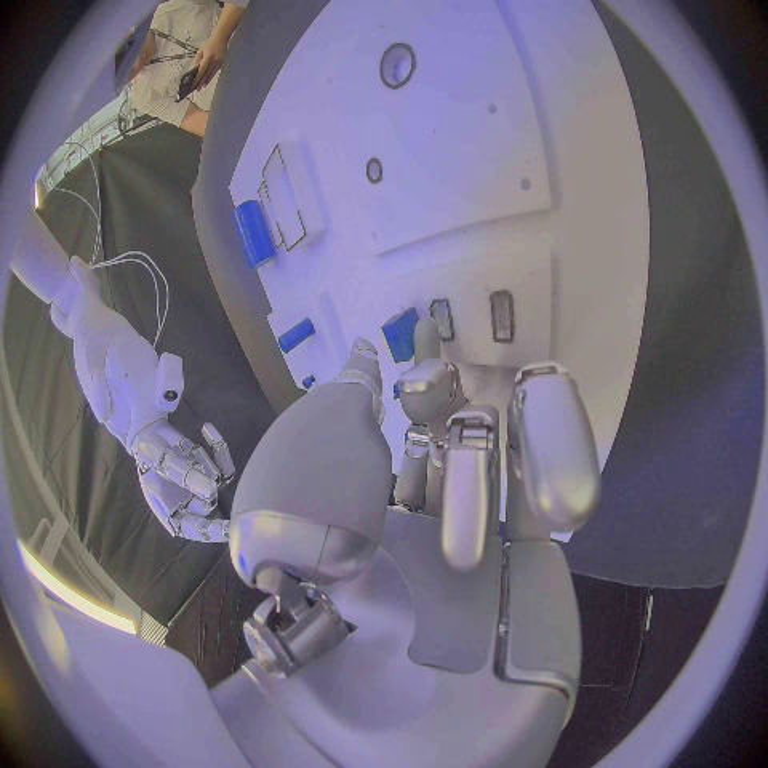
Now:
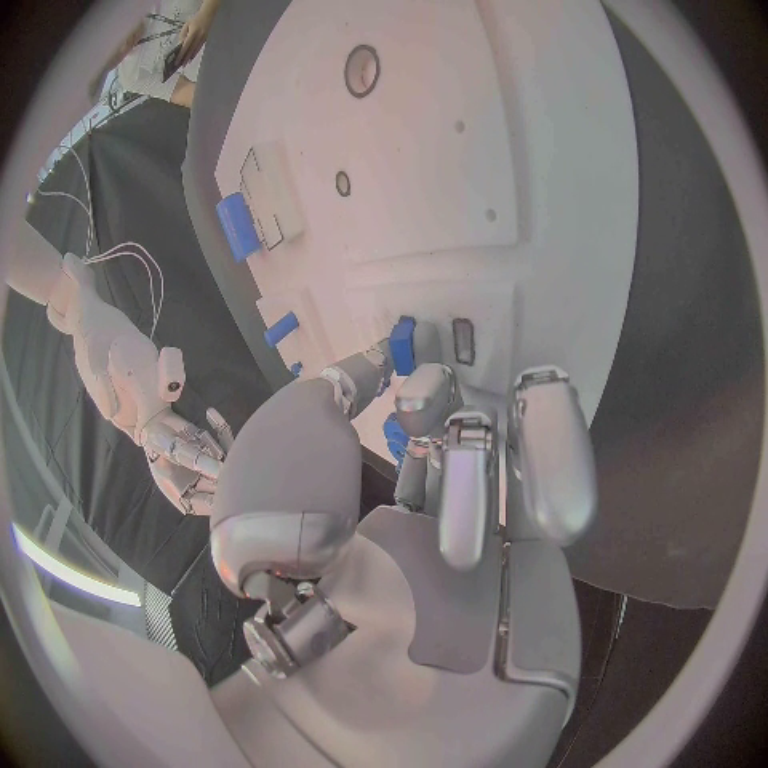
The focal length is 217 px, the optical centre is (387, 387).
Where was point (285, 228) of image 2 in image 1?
[308, 224]
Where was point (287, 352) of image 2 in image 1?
[298, 365]
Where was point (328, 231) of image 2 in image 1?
[355, 223]
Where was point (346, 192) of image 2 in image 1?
[377, 178]
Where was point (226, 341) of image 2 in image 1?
[230, 370]
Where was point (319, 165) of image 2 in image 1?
[348, 157]
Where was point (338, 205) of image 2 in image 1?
[368, 192]
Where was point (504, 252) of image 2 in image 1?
[537, 221]
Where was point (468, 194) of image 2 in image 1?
[502, 167]
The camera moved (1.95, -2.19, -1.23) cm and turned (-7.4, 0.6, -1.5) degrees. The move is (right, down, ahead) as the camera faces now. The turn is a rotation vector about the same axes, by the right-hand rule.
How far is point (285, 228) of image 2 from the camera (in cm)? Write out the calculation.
Same point in image 1: (308, 224)
Lens distortion: too large to triangulate
Estimated depth ≈ 14.1 cm
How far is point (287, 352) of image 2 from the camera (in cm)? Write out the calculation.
Same point in image 1: (298, 365)
Lens distortion: small
Corrected for the turn = (298, 365) rotated by (7.4, -0.6, 1.5) degrees = (294, 334)
Disparity in y = 334 - 352 = -18 px
Pixels from centre = 334 - 387 = -53 px
Depth = (focal length * move down - pixels from centre * move ahead) / disparity = (217 * (-2.19) - (-53) * (-1.23)) / (-18) = (-475.23 - 65.19) / (-18) = -540.42 / (-18) = 30.0 cm
